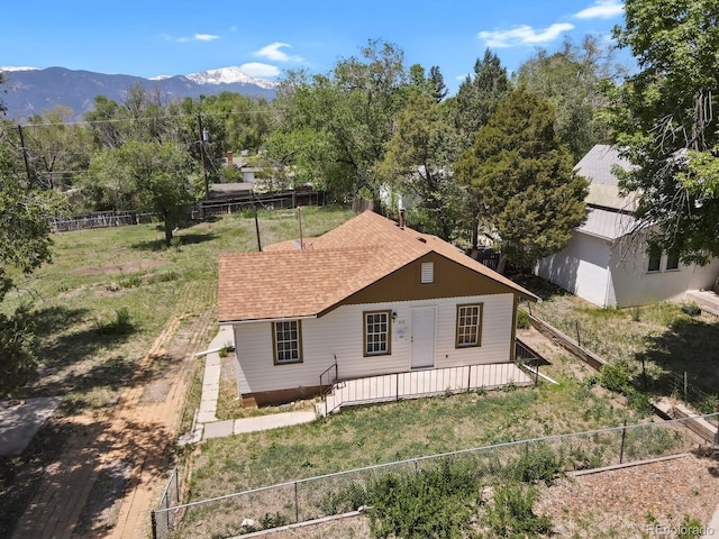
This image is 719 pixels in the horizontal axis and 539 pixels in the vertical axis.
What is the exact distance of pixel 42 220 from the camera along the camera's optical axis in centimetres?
1249

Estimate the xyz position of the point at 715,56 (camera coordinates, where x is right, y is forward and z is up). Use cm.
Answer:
(810, 1124, 485)

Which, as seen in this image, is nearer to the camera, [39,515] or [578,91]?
[39,515]

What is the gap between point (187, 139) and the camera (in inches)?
2886

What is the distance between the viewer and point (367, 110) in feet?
108

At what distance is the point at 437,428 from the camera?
1270cm

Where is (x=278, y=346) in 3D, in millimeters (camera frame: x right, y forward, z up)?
(-2359, 14297, -2229)

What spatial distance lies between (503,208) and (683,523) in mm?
15511

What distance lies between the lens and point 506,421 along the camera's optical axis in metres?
13.0

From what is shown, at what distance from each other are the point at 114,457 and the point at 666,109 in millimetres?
16368

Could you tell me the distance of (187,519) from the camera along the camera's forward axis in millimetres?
9430

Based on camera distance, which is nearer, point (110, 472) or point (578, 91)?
point (110, 472)

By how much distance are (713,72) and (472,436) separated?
1034 cm

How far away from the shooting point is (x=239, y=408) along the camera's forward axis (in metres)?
14.3

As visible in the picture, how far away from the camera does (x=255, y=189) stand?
48.2 metres

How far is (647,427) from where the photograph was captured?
11578mm

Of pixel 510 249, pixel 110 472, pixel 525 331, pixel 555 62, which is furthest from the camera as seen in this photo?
pixel 555 62

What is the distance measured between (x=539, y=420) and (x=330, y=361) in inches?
236

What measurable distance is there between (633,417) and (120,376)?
15.6m

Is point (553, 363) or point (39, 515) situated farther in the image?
point (553, 363)

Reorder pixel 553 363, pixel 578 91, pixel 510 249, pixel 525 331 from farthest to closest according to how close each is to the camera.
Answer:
pixel 578 91, pixel 510 249, pixel 525 331, pixel 553 363

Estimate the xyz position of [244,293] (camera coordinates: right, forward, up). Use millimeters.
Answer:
(-3357, 14391, -704)

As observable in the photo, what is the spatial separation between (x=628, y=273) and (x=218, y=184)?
47.3 meters
